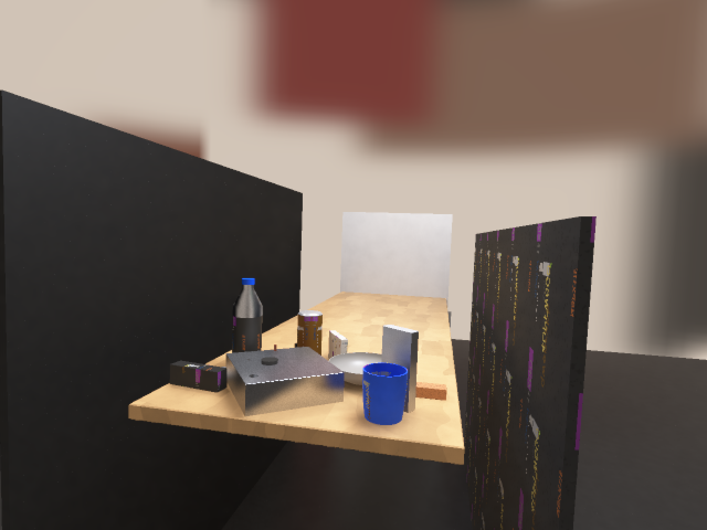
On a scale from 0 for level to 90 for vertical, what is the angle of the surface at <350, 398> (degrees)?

0

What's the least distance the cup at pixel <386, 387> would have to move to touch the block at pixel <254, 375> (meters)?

0.059

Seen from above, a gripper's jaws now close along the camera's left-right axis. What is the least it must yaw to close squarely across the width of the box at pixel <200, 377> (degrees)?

71

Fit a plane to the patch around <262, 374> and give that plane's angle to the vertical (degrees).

89

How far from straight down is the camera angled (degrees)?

86

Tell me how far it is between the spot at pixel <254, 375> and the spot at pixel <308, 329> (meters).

0.307

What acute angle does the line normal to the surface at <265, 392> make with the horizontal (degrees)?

0

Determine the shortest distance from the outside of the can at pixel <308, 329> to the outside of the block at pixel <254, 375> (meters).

0.081

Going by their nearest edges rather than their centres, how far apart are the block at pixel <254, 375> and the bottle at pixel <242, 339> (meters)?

0.028

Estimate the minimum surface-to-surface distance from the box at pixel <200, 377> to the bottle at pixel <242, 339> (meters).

0.094

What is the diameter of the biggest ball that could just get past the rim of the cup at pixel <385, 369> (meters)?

0.077

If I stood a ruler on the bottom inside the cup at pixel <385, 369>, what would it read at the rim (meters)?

0.084

